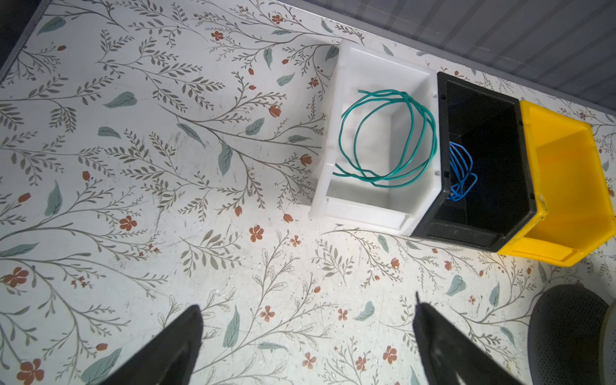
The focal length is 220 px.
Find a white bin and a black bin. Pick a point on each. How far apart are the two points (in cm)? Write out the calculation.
White bin: at (347, 202), depth ~ 22.7 cm
Black bin: at (480, 116), depth ~ 29.6 cm
Offset in the image plane ~ 22.2 cm
Depth offset = 29.6 - 22.7 = 6.9 cm
Distance = sqrt(offset in the image plane**2 + depth offset**2) = sqrt(22.2**2 + 6.9**2) = 23.2 cm
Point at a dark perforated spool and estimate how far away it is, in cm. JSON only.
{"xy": [552, 332], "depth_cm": 28.0}
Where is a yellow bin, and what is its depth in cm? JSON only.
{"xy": [552, 234], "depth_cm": 31.0}
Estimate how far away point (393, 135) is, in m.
0.305
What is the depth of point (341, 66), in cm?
22.9
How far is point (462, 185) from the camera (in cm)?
30.9
